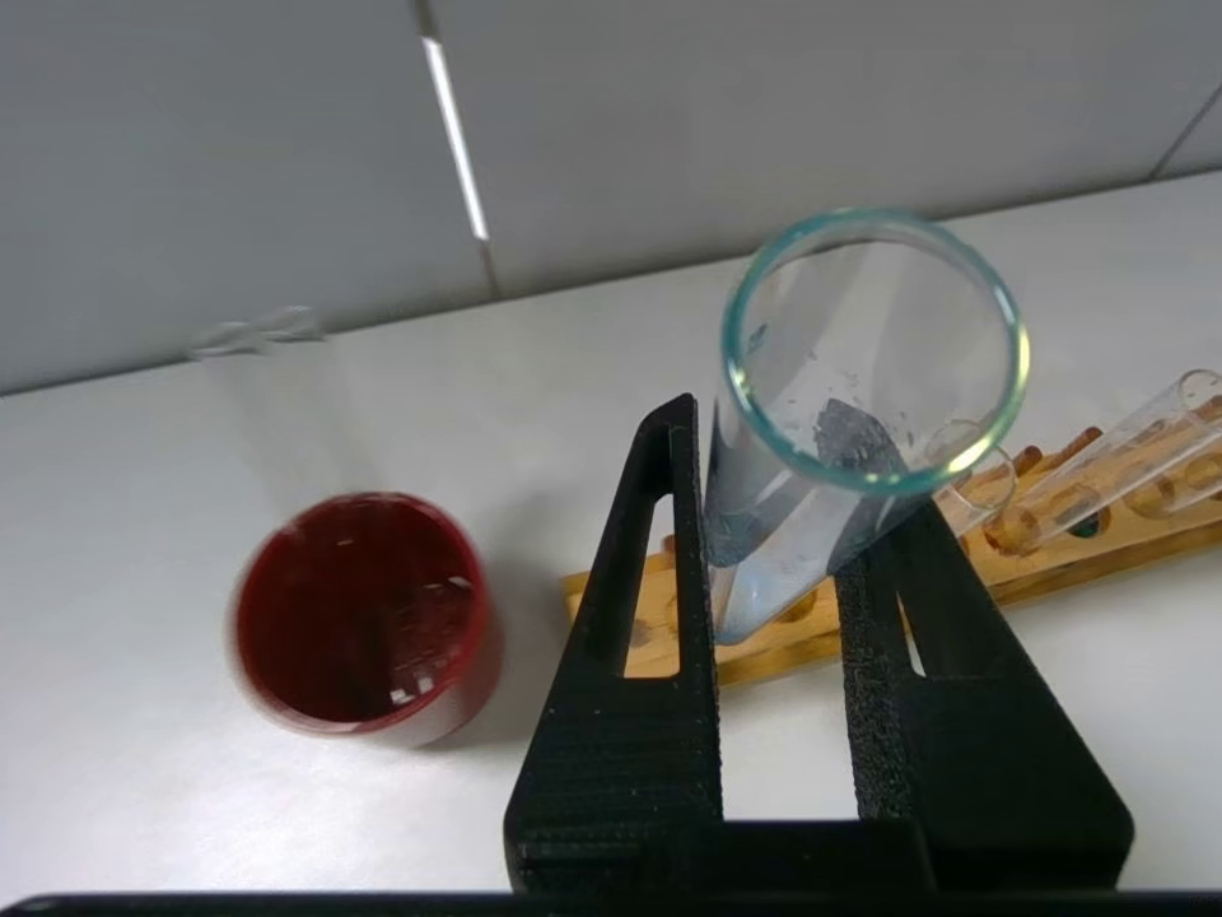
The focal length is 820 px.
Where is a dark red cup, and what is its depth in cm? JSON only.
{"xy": [363, 625], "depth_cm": 33.2}
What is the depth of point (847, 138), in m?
0.40
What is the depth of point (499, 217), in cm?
38.3
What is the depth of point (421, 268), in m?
0.40
